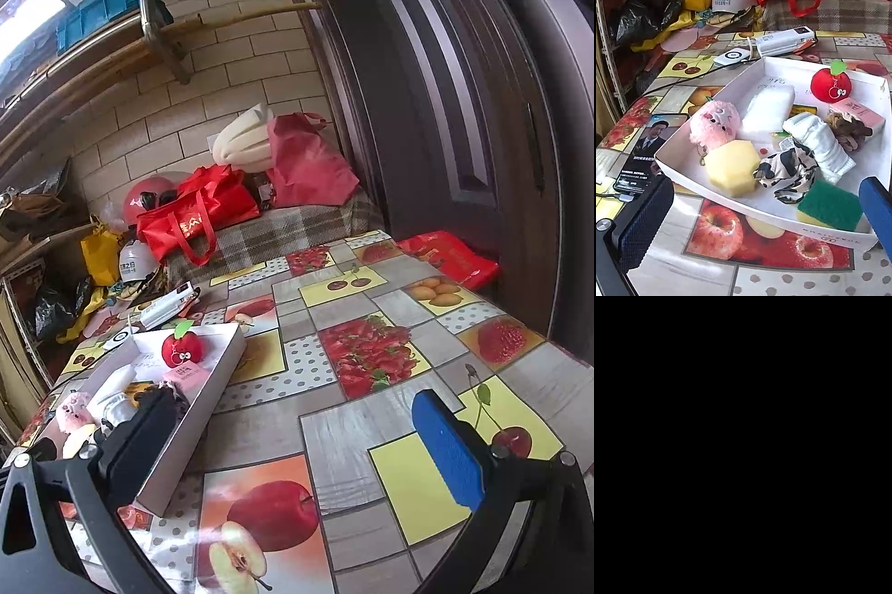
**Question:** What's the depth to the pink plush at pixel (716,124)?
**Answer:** 28.3 centimeters

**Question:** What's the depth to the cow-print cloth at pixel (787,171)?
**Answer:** 22.4 centimeters

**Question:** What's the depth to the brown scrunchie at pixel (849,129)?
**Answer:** 24.7 centimeters

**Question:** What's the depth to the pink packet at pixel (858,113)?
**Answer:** 28.0 centimeters

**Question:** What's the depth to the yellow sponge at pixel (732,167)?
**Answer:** 24.7 centimeters

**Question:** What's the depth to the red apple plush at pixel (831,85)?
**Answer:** 33.1 centimeters

